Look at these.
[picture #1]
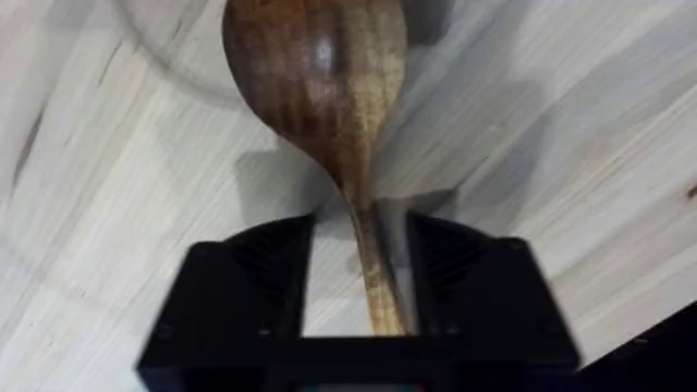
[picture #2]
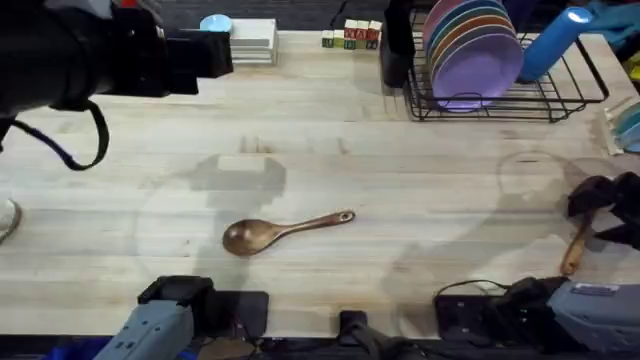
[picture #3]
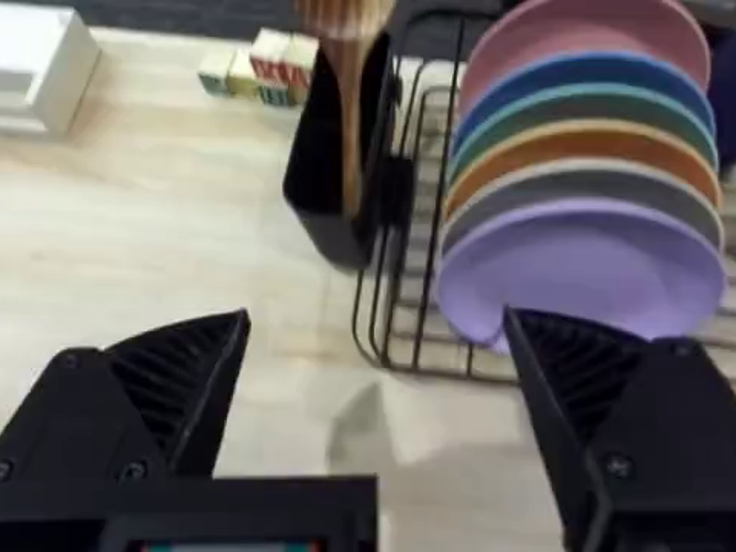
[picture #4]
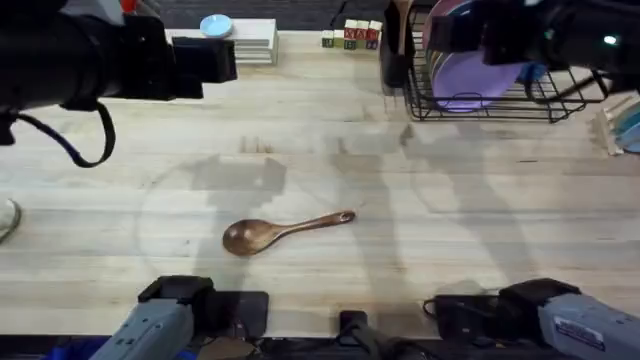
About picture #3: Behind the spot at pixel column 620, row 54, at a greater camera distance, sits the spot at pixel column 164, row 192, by 16.5 cm.
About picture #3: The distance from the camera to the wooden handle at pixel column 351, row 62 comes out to 34.7 cm.
